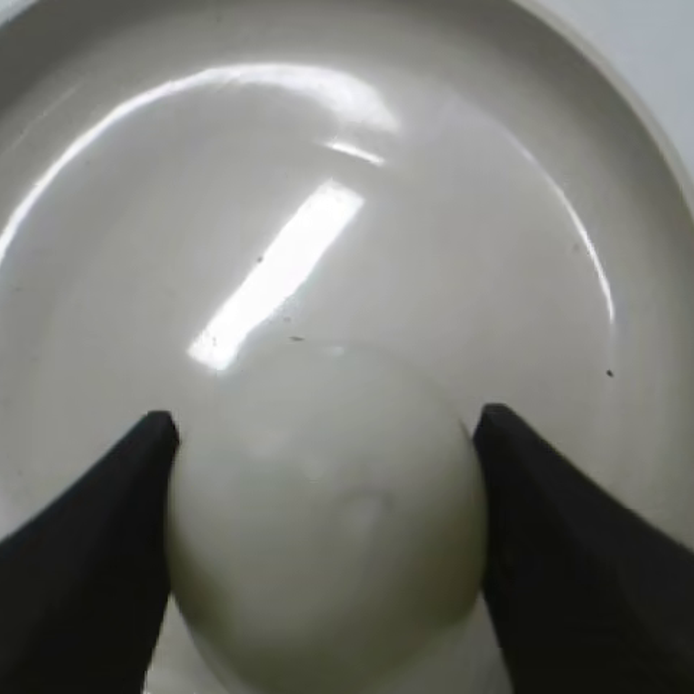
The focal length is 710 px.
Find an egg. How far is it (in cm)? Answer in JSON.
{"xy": [327, 521], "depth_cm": 9.5}
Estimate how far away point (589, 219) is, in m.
0.174
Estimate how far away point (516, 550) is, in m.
0.099
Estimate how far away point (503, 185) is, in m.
0.177
